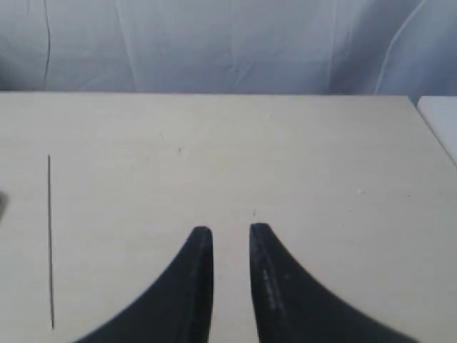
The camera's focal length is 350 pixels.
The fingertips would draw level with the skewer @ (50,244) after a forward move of 0.309 m.
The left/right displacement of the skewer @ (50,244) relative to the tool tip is 0.236 m left.
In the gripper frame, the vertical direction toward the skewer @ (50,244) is down.
